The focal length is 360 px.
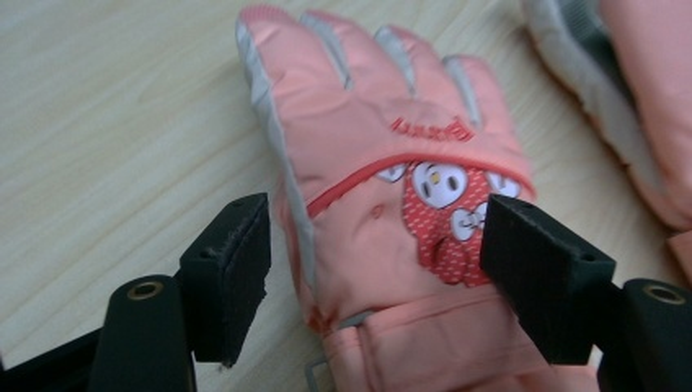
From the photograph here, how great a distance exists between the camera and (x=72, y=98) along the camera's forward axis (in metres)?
0.17

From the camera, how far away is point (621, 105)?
0.491 feet

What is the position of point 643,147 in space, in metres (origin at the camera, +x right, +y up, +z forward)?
(0.120, 0.020, 0.141)

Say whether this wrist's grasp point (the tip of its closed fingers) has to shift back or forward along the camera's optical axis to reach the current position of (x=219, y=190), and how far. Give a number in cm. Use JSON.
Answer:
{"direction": "forward", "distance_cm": 4.0}

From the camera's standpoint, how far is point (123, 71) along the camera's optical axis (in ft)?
0.59

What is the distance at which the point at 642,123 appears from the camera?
0.460ft

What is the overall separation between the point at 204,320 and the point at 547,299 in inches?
2.62

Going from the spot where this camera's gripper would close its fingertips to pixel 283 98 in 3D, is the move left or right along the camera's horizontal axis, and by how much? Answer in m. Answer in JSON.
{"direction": "left", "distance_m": 0.029}

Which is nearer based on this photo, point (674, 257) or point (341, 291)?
point (341, 291)

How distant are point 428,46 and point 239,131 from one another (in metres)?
0.10

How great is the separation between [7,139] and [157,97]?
68 millimetres

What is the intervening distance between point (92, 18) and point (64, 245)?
5.22 inches

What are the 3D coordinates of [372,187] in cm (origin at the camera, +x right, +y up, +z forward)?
(0.7, 0.3, 10.0)

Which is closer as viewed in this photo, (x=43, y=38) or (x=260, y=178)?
(x=260, y=178)

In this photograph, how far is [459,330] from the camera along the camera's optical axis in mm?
87

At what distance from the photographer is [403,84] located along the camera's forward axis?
0.432 feet

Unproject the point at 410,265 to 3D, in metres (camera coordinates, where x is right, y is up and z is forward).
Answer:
(0.018, -0.019, 0.097)

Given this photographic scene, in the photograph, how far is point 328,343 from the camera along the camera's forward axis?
9.4 cm

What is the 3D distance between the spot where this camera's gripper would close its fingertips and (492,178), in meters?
0.04

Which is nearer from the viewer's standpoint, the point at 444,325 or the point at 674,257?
the point at 444,325

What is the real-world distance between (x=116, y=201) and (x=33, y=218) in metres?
0.03

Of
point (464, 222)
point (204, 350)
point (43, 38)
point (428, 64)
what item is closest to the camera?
point (204, 350)

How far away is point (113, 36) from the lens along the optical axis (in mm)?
190

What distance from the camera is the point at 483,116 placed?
14.0 cm

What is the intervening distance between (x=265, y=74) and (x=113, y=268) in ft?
0.32

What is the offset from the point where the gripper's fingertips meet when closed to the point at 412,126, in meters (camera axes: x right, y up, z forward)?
(0.012, 0.030, 0.003)

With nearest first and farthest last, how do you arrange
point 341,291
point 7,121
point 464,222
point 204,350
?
point 204,350 → point 341,291 → point 464,222 → point 7,121
